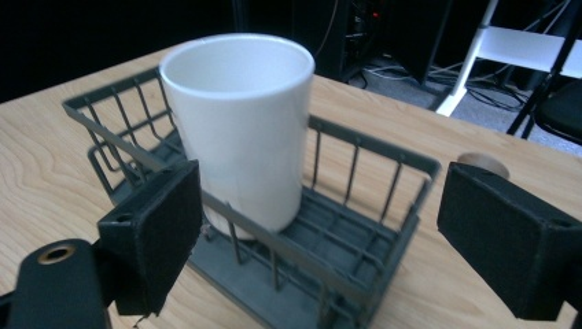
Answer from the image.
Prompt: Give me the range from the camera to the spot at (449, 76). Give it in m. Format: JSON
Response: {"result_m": 1.783}

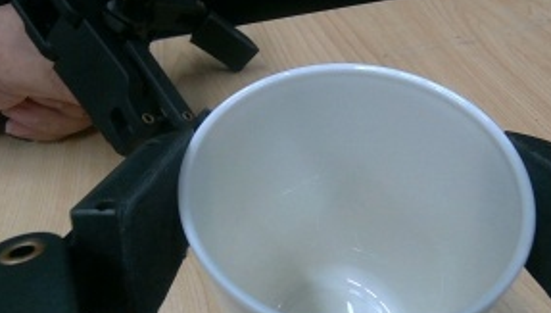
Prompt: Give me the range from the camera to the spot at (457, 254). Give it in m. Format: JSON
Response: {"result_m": 0.099}

